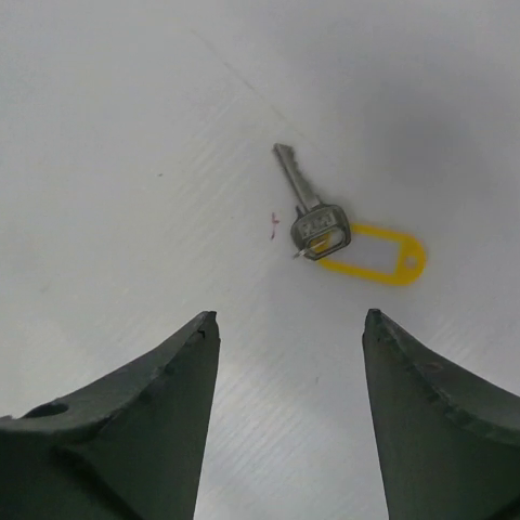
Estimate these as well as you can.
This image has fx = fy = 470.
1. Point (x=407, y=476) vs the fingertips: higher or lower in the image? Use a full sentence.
In the image, point (x=407, y=476) appears lower than the fingertips.
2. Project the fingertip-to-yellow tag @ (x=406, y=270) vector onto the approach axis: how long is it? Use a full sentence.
The along-axis distance from the fingertips to the yellow tag @ (x=406, y=270) works out to 0.04 m.
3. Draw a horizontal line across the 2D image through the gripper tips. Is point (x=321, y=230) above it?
Yes.
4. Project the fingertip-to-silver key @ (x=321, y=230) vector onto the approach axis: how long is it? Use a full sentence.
The along-axis distance from the fingertips to the silver key @ (x=321, y=230) works out to 0.06 m.
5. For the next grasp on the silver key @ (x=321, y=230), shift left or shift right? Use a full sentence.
For alignment with the silver key @ (x=321, y=230), the direction of travel is right.
